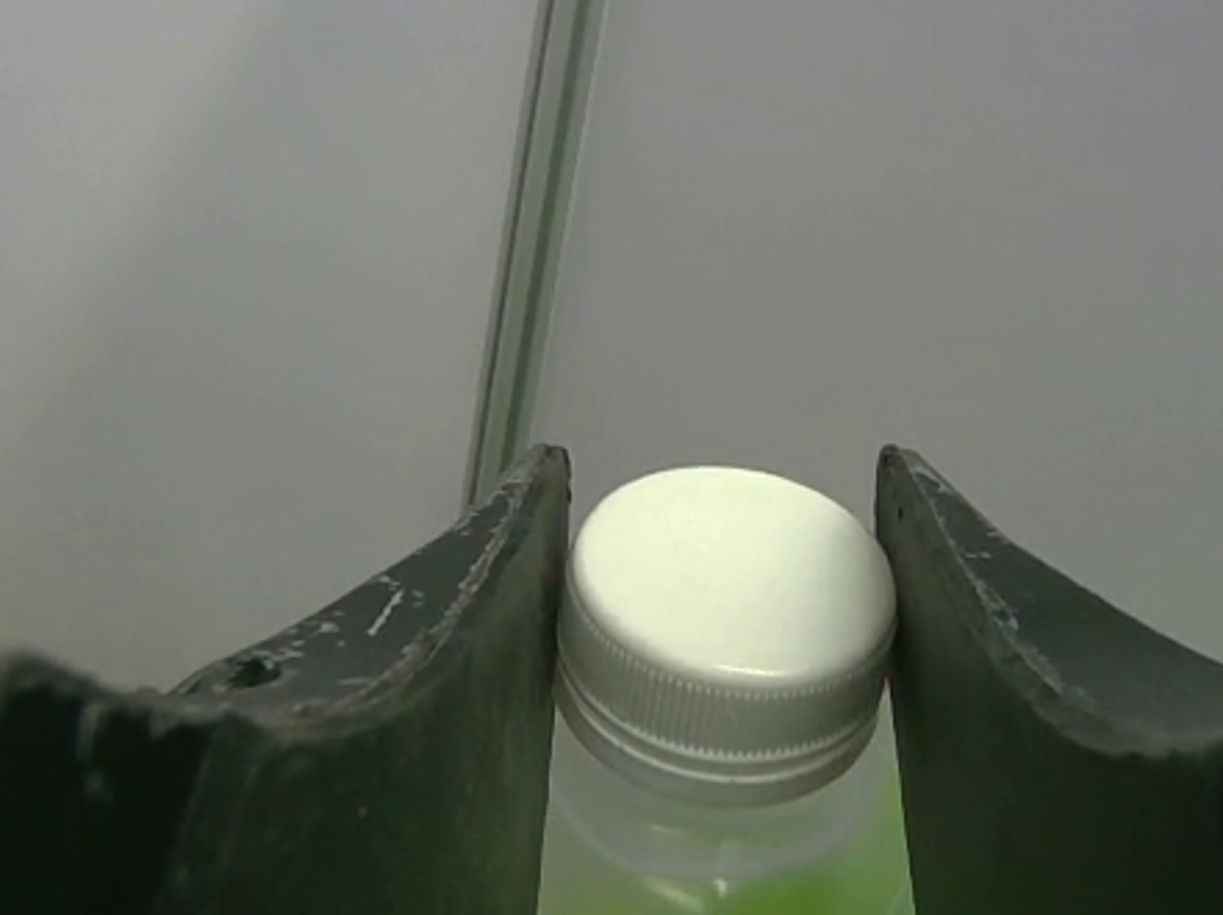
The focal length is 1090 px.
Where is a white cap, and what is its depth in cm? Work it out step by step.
Location: (727, 597)
Opposite edges: (696, 800), (751, 472)
Size in the image = sqrt((751 - 696)^2 + (800 - 472)^2) = 333 px
Real size ≈ 3.9 cm
Distance from the camera = focal length * real size / size in the image = 1090 * 3.9 / 333 = 12.8 cm
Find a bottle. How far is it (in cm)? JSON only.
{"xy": [722, 852], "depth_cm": 12.3}
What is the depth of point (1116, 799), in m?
0.057
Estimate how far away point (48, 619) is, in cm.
63.7
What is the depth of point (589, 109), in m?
0.659
